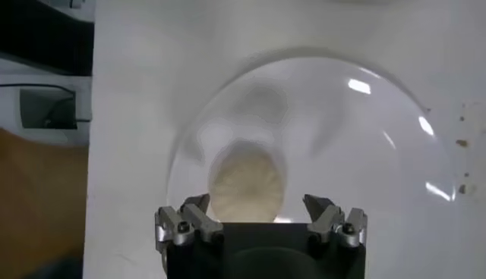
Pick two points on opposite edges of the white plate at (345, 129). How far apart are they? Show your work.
True span ≈ 31.4 cm
Edge pixels: (202, 112), (456, 206)
Apparent span = sqrt((456 - 202)^2 + (206 - 112)^2) = 271 px
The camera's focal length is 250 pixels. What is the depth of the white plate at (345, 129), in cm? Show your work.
Distance = focal length * true span / apparent span = 250 * 31.4 / 271 = 29.0 cm
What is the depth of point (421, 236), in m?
0.29
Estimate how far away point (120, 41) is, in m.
0.29
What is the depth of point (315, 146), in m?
0.29
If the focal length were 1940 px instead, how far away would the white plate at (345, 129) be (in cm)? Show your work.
Distance = focal length * true span / apparent span = 1940 * 31.4 / 271 = 224.8 cm
